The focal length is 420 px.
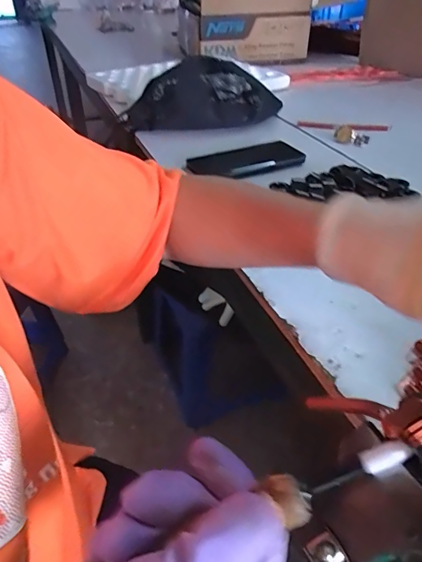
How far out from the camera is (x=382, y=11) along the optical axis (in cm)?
103.5

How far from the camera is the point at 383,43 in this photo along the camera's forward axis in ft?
3.77

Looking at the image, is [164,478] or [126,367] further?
[126,367]

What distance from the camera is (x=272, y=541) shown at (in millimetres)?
170

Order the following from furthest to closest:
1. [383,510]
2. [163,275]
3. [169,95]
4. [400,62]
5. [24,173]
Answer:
[400,62], [163,275], [169,95], [24,173], [383,510]

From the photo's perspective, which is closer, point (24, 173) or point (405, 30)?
point (24, 173)

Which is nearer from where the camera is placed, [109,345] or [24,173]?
[24,173]

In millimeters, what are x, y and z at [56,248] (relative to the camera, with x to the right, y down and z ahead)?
(-102, -22, 277)

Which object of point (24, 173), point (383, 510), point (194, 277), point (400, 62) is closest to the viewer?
point (383, 510)

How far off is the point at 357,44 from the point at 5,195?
53.50 inches

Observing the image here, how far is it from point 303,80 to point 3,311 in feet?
3.47

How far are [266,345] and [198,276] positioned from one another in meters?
0.19

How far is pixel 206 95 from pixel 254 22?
56.8cm

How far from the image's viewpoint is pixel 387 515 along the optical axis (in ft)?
0.55

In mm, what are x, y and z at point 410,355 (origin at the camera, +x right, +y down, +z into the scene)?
(157, 59, 330)

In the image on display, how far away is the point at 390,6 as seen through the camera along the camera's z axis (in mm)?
996

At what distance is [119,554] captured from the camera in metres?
0.18

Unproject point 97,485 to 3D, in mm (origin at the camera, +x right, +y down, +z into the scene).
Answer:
(-113, 204, 418)

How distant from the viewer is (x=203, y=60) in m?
0.75

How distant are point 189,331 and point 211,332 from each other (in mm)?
83

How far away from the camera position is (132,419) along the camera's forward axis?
1116mm

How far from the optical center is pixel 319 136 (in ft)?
2.37

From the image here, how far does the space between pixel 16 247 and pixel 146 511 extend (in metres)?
0.17
